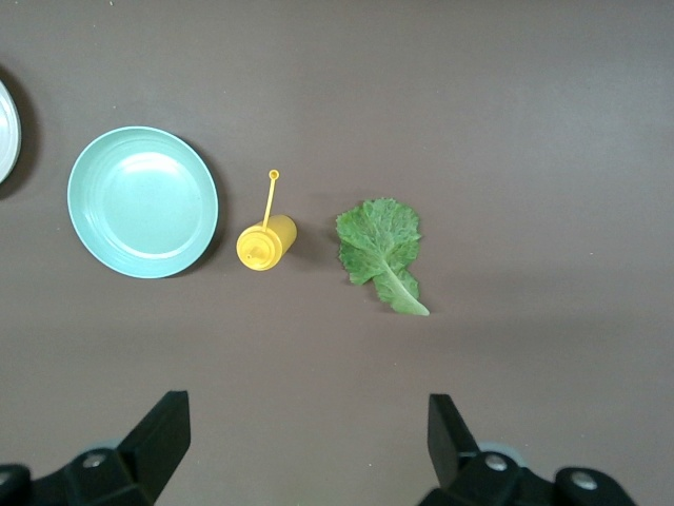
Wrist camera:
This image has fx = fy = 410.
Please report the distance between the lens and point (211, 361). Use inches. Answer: Close to 23.5 in.
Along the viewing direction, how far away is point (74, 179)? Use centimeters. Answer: Depth: 52.7 cm.
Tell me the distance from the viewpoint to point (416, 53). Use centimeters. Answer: Around 51.9 cm.
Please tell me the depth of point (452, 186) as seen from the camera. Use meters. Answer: 0.548 m.
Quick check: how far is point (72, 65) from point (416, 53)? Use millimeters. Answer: Estimated: 447 mm.
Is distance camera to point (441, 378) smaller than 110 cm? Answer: Yes.
